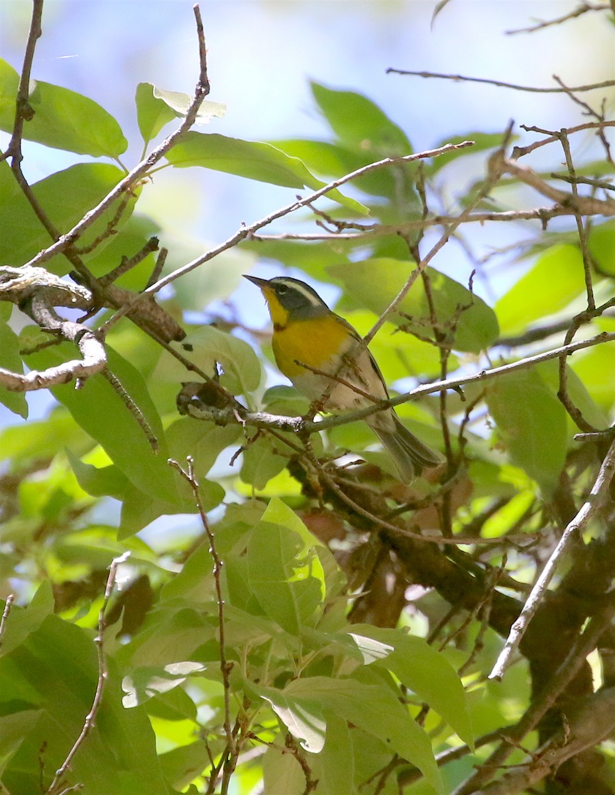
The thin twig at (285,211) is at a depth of 48.5 centimeters.
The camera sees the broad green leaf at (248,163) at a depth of 53.1 centimeters.
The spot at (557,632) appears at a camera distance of 59.0 centimeters.
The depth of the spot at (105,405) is 52.7 centimeters.
